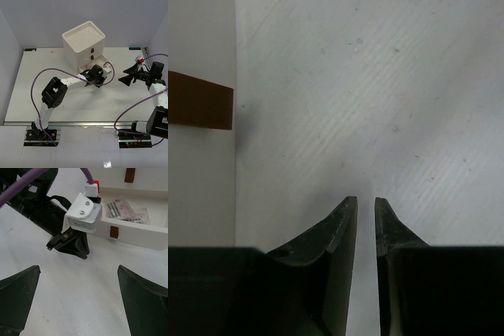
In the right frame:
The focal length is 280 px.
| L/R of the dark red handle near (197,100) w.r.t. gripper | Left |
